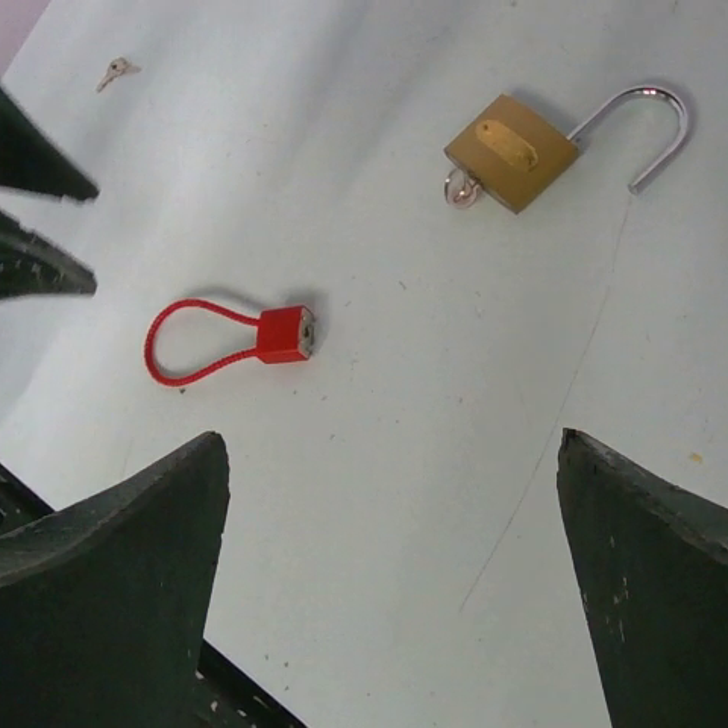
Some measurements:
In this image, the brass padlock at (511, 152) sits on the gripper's right.
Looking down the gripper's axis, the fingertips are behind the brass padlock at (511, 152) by 10.2 inches.
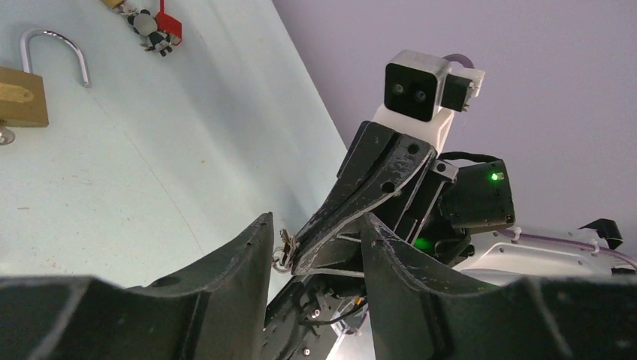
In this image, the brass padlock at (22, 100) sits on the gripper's left.
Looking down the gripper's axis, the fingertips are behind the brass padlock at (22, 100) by 6.3 inches.
